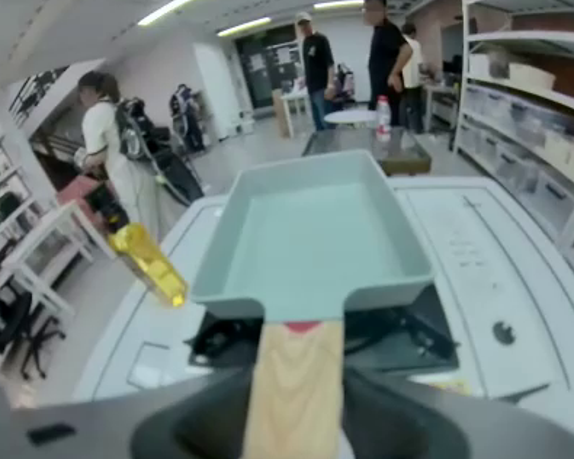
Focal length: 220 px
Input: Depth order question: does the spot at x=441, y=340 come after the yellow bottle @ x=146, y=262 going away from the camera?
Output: nope
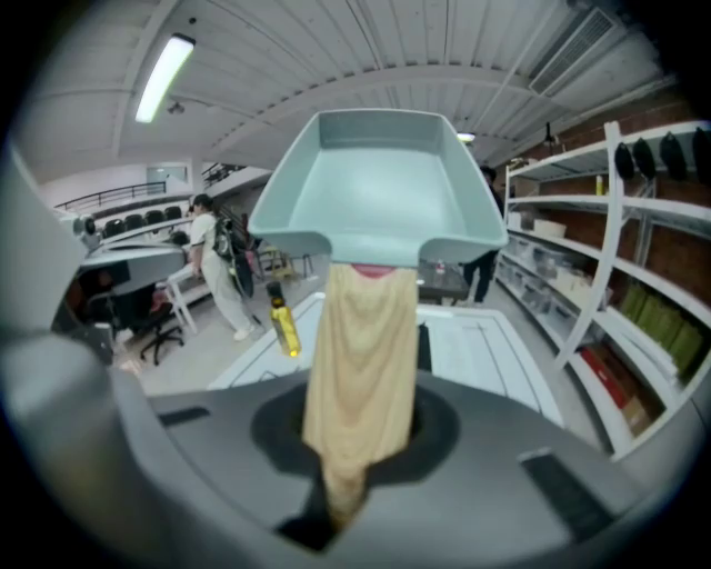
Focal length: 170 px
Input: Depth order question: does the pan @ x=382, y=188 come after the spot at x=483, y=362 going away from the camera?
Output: nope
